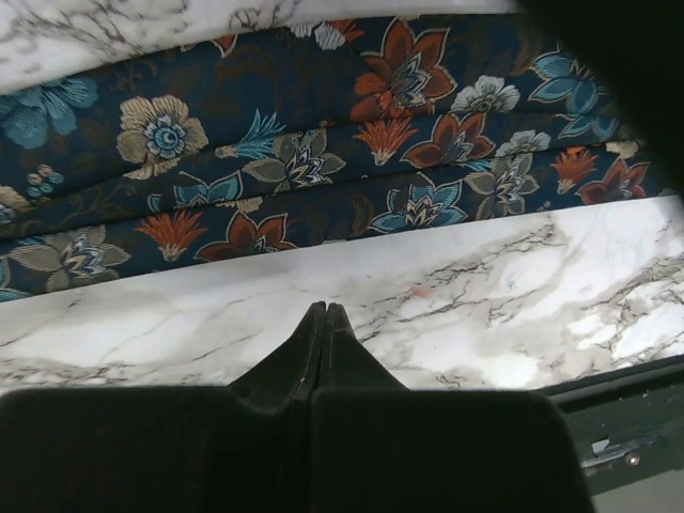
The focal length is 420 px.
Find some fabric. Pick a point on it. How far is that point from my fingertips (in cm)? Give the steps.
Where the fingertips would meet: at (326, 314), depth ~ 14.9 cm
Fabric: at (276, 139), depth ~ 14.0 cm
Forward = object depth - fingertip depth = 14.0 - 14.9 = -0.9 cm
Right of the fingertips ~ -1.7 cm
Down from the fingertips ~ -6.0 cm
Total distance = sqrt(forward**2 + right**2 + down**2) = sqrt((-0.9)**2 + (-1.7)**2 + (-6.0)**2) = 6.3 cm
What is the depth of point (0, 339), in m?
0.153
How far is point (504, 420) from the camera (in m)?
0.032
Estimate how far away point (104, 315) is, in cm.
15.9
